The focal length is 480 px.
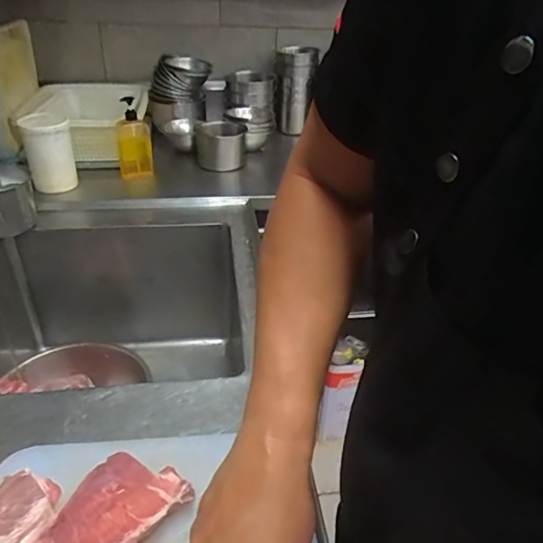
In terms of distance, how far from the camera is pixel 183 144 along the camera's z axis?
1.486 m

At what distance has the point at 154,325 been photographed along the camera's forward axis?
1290 millimetres

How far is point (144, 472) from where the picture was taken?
20.28 inches

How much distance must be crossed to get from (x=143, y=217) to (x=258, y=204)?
28.7cm

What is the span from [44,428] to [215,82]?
4.324 feet

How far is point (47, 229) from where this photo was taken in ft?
3.546

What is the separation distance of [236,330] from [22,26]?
1.046 meters

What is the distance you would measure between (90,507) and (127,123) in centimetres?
104.1

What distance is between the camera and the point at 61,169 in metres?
1.183

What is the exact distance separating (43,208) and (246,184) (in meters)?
0.583

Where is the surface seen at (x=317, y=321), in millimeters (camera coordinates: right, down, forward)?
(37, 40, 386)

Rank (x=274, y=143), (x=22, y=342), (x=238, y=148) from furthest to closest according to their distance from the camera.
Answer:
(x=274, y=143), (x=238, y=148), (x=22, y=342)

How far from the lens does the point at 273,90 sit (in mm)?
1603

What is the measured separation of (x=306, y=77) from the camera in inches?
64.01

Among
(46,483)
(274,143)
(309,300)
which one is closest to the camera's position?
(309,300)

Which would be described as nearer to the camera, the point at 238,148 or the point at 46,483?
the point at 46,483

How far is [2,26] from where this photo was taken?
1269 mm

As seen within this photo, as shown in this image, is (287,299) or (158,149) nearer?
(287,299)

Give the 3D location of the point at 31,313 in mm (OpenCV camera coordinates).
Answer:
(-601, 105, 1200)

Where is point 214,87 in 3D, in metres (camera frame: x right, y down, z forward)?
(-0.195, -0.630, 1.640)

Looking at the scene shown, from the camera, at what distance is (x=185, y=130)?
152.3 centimetres

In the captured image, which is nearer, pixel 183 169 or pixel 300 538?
pixel 300 538

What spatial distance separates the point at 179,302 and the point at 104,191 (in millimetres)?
387
